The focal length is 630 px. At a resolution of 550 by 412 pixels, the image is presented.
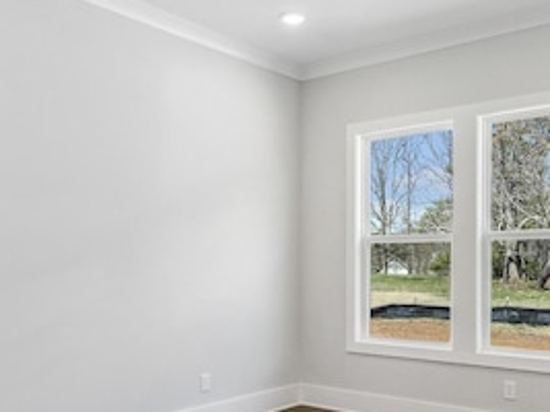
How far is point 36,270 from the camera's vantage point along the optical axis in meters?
3.54

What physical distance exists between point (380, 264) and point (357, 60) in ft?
5.38

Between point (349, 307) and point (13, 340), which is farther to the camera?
point (349, 307)

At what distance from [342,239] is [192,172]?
1.39m

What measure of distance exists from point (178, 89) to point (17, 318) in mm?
1889

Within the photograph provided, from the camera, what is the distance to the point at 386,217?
5.02 meters

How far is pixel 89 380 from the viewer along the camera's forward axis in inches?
147

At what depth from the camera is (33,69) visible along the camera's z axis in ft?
11.9

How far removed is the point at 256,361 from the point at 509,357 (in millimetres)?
1906

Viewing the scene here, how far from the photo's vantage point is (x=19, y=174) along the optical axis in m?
3.53

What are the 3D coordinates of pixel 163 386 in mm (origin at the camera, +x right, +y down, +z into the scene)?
(-745, 1225, 4168)

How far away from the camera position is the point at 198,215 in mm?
4512

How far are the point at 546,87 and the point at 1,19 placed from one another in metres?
3.32

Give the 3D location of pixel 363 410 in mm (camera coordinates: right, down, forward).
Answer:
(702, 1622, 4799)

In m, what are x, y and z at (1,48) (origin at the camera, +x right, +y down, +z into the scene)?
(-1.47, -0.84, 3.51)

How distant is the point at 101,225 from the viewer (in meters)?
3.89

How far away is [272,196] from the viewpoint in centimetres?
515

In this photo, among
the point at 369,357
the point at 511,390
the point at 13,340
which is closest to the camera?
the point at 13,340

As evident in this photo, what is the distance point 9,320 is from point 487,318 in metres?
3.08

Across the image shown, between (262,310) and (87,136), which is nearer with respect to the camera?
(87,136)

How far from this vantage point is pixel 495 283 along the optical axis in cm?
433

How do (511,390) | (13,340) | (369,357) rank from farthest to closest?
(369,357)
(511,390)
(13,340)

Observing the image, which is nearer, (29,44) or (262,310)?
(29,44)
